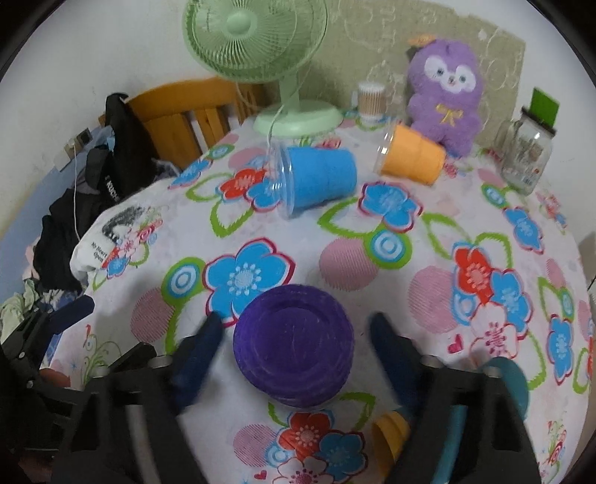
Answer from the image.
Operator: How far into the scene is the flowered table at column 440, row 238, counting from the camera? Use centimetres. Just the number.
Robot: 20.7
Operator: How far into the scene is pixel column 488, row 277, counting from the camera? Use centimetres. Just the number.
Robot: 17.2
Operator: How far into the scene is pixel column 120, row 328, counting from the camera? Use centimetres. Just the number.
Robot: 18.5
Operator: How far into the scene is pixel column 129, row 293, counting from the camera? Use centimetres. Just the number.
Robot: 21.0
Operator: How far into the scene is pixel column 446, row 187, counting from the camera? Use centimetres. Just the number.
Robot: 25.2
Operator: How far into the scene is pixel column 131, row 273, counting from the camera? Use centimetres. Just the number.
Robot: 22.7
